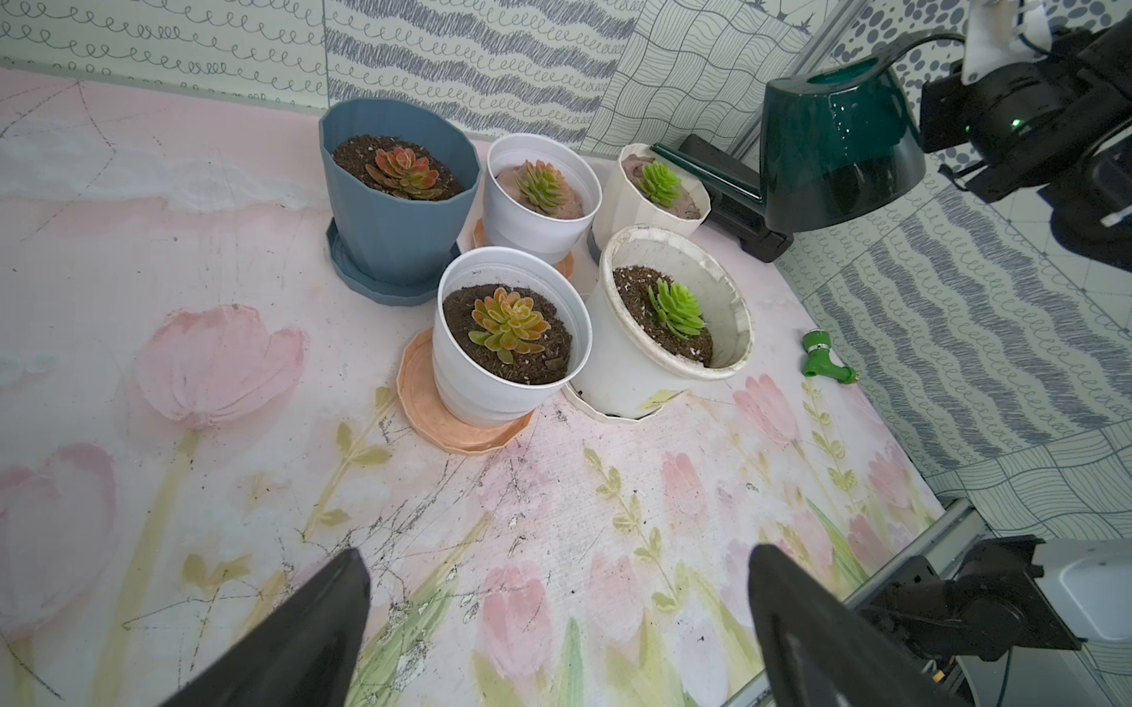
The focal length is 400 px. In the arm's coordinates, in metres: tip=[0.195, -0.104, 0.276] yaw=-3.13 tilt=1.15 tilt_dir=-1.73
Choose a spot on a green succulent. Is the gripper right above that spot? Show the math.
Green succulent: at (678, 310)
Spot straight below the gripper: (433, 634)
Gap right in the picture ≈ 0.177 m
Gap up in the picture ≈ 0.242 m
Picture right, in the arm's axes = (cos(yaw), sin(yaw)) = (cos(-3.13), sin(-3.13)) = (-1.000, -0.012)
Picture up, in the arm's axes = (-sin(yaw), cos(yaw)) = (0.012, -1.000)
Move = gap right × picture right + gap up × picture up = 0.177 × (-1.000, -0.012) + 0.242 × (0.012, -1.000) = (-0.174, -0.244) m
Goal = tip + move = (0.195, -0.104) + (-0.174, -0.244) = (0.021, -0.348) m
Length of the move = √((-0.174)² + (-0.244)²) = 0.300 m
Lined up (within 0.02 m)? 0.300 ≥ 0.02, so no
